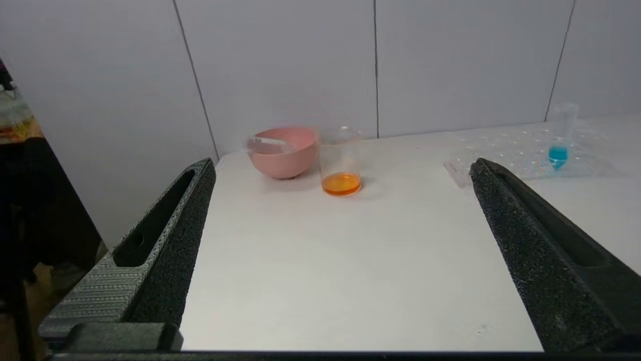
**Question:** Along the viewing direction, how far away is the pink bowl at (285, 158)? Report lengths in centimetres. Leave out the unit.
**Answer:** 59.6

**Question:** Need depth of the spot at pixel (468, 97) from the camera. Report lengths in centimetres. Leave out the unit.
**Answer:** 73.8

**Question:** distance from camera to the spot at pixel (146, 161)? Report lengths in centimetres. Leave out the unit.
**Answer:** 82.6

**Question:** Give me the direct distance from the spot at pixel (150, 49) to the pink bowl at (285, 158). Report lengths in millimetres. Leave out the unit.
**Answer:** 389

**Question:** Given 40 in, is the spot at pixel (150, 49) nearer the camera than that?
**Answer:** Yep.

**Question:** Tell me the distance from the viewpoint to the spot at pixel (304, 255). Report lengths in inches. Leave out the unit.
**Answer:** 18.2

